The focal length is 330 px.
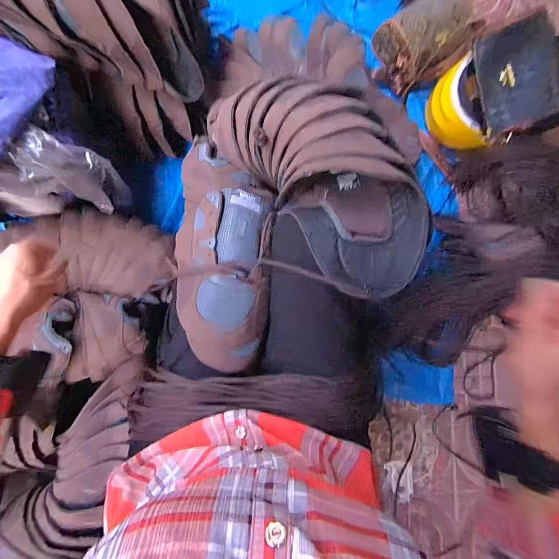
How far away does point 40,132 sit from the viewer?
0.514 m

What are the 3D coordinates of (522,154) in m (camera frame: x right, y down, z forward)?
(0.557, -0.287, 0.763)

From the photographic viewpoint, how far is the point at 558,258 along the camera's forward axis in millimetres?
768

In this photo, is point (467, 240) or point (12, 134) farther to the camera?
point (467, 240)

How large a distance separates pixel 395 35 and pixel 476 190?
42.6cm

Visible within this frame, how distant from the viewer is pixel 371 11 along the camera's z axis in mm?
912

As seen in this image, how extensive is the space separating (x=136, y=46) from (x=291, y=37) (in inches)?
15.29

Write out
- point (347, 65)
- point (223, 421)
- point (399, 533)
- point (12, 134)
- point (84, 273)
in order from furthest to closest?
1. point (347, 65)
2. point (84, 273)
3. point (12, 134)
4. point (223, 421)
5. point (399, 533)

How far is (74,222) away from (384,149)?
0.571m

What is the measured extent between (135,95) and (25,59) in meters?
0.202

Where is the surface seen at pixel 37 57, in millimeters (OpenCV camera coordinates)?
(-357, -327, 491)

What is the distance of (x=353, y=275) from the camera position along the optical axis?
410 millimetres

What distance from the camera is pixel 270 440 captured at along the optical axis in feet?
1.166

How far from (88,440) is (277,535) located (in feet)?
1.901

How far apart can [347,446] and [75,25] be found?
68.2cm

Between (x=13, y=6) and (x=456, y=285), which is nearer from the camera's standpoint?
(x=13, y=6)

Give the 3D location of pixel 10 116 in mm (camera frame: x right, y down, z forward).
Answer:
(-385, -233, 476)

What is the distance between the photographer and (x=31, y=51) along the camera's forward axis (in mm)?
488

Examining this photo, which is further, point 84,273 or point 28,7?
point 84,273

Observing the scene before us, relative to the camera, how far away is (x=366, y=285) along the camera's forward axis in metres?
0.409

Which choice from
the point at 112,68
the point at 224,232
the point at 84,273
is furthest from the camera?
the point at 84,273

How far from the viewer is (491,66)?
0.731 meters

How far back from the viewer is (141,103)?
2.211 ft
